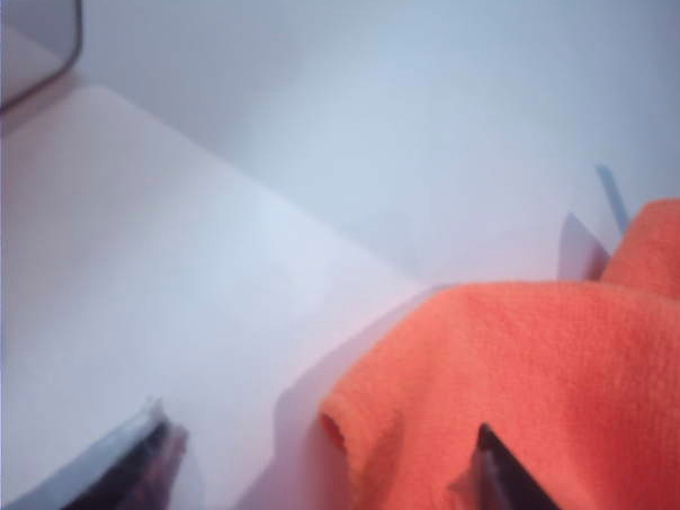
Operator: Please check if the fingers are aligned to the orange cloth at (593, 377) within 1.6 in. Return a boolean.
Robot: False
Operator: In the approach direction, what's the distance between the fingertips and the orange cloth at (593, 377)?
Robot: 5.4 cm
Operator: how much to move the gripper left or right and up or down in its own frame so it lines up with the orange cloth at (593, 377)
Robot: 7.8 cm right, then 3.4 cm down
